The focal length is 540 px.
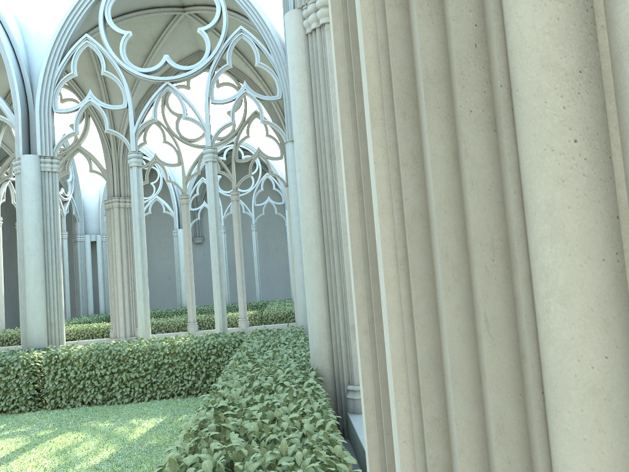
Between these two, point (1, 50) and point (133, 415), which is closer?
point (133, 415)

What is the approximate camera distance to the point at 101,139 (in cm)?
1393

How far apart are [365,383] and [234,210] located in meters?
12.9

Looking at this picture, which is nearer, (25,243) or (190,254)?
(25,243)

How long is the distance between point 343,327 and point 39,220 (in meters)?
6.60

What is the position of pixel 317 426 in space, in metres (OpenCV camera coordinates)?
(0.01, 1.01, 2.91)

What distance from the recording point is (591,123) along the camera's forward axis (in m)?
0.73

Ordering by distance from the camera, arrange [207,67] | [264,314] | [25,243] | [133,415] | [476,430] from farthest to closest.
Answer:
[264,314] → [207,67] → [25,243] → [133,415] → [476,430]

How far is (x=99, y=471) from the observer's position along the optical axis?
5000 millimetres

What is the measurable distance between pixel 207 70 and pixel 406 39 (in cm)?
1426

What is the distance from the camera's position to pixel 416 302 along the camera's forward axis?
875 mm

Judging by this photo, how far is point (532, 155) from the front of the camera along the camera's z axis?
765 millimetres

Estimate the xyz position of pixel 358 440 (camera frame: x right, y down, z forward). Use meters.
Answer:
(0.30, 1.41, 3.75)

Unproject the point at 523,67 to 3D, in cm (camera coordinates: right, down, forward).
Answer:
(30, -24, 77)

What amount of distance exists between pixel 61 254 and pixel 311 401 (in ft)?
23.4

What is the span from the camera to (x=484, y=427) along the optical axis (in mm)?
822

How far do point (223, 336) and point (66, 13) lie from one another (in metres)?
6.11

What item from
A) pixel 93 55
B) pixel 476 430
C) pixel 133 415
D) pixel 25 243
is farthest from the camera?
pixel 93 55

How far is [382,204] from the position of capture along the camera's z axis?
3.01 feet

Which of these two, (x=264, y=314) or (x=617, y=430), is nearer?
(x=617, y=430)

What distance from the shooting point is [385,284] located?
907mm

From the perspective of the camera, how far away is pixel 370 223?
1.30 metres

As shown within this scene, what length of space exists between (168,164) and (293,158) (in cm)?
579
